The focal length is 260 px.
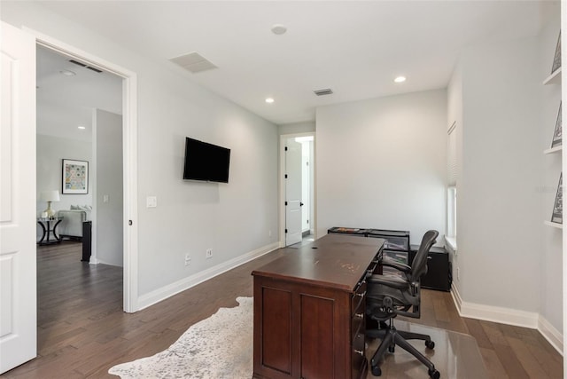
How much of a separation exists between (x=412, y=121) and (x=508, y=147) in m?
1.59

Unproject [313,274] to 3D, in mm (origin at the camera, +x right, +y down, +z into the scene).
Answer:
(177, 507, 1576)

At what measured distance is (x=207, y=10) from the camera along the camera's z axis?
213cm

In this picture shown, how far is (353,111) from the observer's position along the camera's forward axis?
436 centimetres

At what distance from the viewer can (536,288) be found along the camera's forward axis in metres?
2.46

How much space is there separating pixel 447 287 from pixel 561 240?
1.42 m

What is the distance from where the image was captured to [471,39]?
255 centimetres

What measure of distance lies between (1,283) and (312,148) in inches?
273

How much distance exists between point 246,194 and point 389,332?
3295mm

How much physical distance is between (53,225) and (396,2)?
27.5ft

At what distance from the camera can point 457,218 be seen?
2.87 m

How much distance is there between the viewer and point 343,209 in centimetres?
441

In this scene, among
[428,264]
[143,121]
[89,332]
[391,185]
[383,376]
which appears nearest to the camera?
[383,376]

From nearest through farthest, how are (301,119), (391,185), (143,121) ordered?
(143,121) < (391,185) < (301,119)

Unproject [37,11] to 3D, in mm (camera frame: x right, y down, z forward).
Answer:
(-1921, -1384, 2064)

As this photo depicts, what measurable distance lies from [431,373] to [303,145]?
628 cm

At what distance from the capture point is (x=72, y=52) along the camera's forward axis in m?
2.26

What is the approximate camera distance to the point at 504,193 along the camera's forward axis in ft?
8.42

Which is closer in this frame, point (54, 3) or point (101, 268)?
point (54, 3)

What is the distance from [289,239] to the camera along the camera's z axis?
5.98 m

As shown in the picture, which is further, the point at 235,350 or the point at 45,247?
the point at 45,247

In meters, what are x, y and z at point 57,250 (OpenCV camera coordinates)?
(-4.81, 1.30, 5.62)
